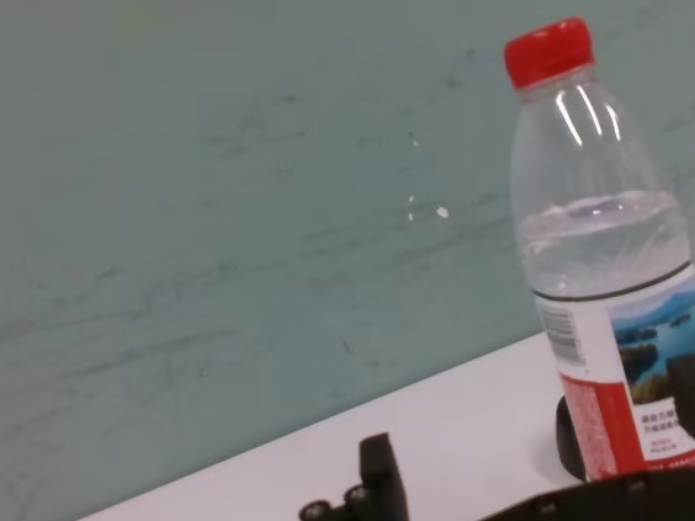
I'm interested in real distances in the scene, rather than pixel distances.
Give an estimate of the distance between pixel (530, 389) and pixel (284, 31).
0.307 m

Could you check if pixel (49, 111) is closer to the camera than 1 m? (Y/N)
Y

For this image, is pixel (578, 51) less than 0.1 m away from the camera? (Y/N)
N

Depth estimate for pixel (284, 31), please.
0.534 m

